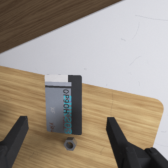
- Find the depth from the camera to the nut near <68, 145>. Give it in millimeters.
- Its depth is about 213 mm.
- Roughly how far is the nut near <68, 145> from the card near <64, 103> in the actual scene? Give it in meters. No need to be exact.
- Around 0.06 m, point to point.
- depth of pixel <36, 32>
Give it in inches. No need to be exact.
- Estimated at 41 in.
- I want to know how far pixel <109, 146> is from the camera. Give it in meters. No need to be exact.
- Roughly 0.21 m from the viewpoint.
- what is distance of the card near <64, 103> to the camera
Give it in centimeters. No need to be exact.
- I'd say 21 cm.
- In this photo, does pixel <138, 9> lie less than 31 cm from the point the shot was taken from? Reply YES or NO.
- YES
